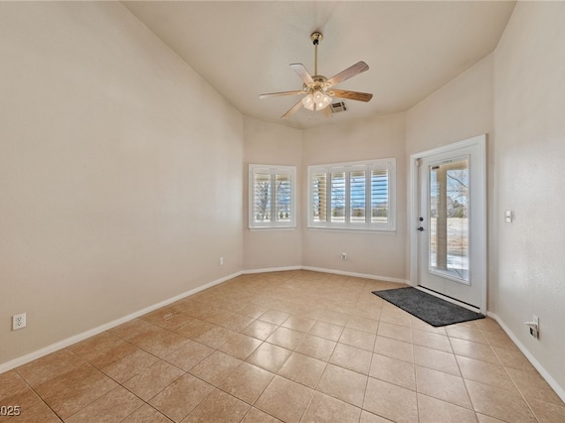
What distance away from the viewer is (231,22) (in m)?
2.36

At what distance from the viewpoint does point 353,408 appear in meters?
1.46

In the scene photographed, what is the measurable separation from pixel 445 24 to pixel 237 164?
3361mm

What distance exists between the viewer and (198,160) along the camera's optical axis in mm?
3496

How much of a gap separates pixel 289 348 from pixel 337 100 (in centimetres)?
352

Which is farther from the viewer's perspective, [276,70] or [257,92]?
[257,92]

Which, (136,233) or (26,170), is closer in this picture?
(26,170)

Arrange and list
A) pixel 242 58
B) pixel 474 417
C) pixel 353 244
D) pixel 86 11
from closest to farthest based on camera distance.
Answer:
1. pixel 474 417
2. pixel 86 11
3. pixel 242 58
4. pixel 353 244

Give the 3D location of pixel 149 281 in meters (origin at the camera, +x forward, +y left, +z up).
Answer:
(2.81, 1.61, -0.85)

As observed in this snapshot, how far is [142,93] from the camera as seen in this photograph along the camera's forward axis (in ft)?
8.80

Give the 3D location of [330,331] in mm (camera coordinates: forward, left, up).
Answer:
(2426, -502, -1250)

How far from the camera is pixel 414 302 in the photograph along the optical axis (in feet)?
10.5

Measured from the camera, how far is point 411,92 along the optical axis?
350cm

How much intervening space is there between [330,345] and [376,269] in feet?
8.08

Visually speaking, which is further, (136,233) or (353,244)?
(353,244)

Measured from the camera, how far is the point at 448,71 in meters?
3.01

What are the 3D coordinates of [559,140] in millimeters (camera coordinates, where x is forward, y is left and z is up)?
(1586, -1888, 484)

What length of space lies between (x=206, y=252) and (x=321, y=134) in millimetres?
3201

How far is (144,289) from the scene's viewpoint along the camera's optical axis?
109 inches

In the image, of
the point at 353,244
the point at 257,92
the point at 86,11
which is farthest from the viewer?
the point at 353,244

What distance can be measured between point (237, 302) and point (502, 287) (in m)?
3.06

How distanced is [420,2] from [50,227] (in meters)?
3.75

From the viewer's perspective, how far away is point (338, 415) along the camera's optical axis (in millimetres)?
1412
